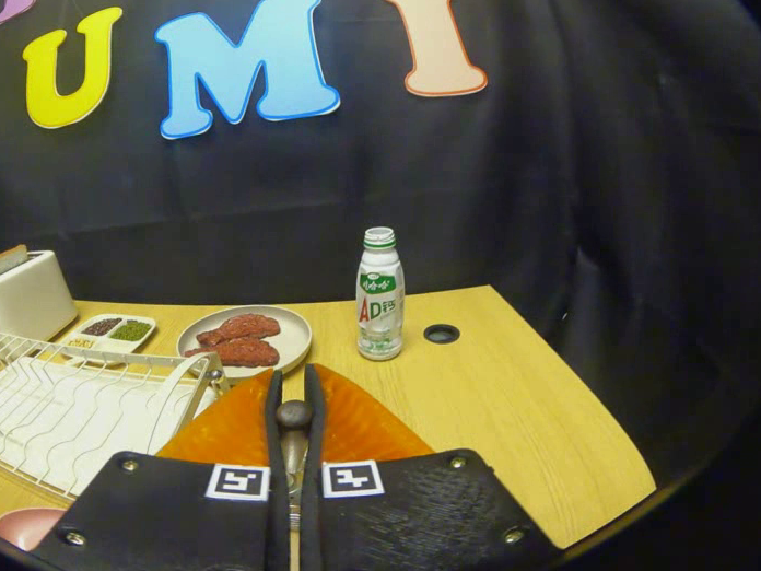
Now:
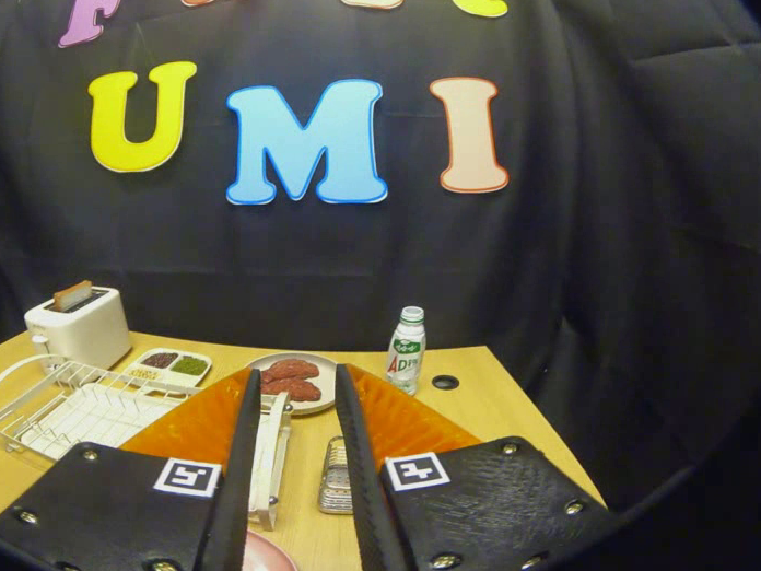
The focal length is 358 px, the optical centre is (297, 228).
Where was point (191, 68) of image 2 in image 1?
[117, 12]
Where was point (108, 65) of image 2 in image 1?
[42, 29]
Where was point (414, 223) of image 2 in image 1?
[380, 137]
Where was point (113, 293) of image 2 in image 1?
[46, 255]
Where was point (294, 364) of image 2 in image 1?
[250, 321]
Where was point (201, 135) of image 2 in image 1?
[131, 73]
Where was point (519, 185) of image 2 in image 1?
[501, 92]
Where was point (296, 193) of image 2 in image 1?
[235, 115]
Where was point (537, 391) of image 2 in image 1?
[560, 340]
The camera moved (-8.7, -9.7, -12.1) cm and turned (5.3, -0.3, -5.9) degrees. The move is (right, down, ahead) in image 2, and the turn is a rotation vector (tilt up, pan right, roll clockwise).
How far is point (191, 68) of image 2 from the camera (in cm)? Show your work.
Match in image 1: (117, 12)
Lens distortion: too large to triangulate
Depth ≈ 76.2 cm
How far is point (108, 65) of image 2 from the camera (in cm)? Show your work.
Match in image 1: (42, 29)
Lens distortion: too large to triangulate
Depth ≈ 77.3 cm
